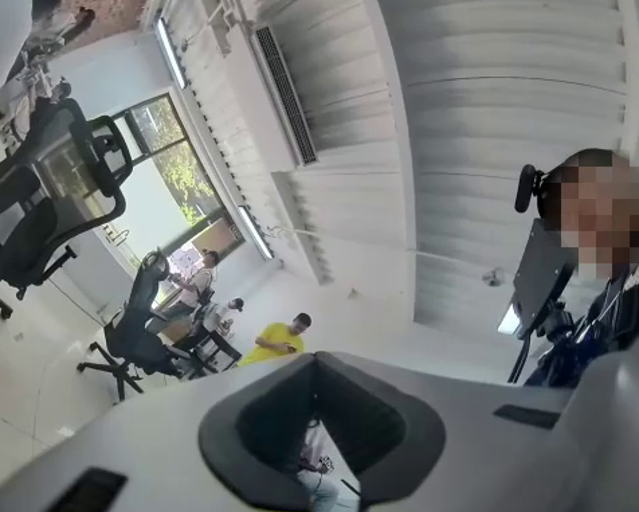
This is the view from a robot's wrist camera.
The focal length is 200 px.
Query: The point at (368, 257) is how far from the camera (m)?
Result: 3.627 m.
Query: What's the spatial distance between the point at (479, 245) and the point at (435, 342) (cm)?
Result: 214.4 cm.
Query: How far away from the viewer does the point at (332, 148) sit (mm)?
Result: 2532 mm.
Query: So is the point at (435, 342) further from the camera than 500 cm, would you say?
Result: No.
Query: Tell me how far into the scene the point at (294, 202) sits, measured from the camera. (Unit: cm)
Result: 382.8 cm.
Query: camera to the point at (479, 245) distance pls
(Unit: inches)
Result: 84.9 in.
